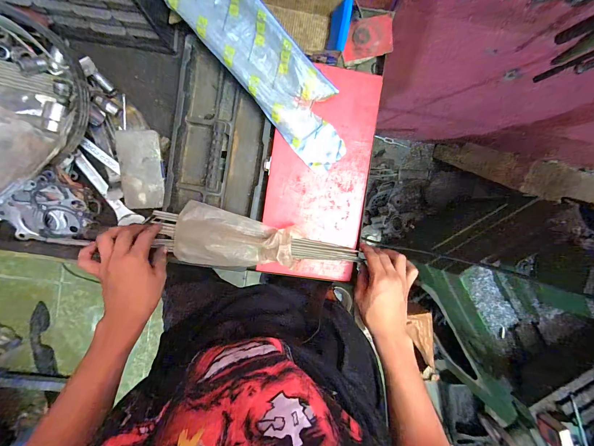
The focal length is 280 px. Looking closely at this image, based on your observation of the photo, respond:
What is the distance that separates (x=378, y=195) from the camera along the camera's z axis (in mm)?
1236

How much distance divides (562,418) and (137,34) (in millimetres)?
1164

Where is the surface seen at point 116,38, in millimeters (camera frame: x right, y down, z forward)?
(-293, -300, 455)

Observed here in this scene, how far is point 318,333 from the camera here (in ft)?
1.26

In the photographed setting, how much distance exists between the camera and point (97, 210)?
48.9 cm

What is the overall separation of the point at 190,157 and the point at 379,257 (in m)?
0.38

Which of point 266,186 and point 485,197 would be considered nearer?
point 266,186

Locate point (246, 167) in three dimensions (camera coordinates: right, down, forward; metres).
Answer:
(-0.094, -0.104, 0.525)

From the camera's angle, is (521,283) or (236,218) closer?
(236,218)

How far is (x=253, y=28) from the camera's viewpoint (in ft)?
1.44

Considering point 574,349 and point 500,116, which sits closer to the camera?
point 574,349

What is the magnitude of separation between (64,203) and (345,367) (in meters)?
0.52

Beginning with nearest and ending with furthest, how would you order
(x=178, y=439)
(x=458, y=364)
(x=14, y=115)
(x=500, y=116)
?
(x=178, y=439) < (x=14, y=115) < (x=500, y=116) < (x=458, y=364)

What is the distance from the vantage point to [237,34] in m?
0.44

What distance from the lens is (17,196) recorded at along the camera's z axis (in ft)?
1.47

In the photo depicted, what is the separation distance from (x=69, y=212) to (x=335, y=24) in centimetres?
55.6

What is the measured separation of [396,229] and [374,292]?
80.2 centimetres

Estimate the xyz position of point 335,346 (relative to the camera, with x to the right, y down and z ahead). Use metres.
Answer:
(0.051, 0.164, 0.375)

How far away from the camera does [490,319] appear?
0.79 m

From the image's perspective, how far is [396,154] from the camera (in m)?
1.30

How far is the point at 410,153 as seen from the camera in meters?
1.30

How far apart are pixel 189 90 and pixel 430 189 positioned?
45.02 inches

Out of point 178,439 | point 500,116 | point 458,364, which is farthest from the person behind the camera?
point 458,364
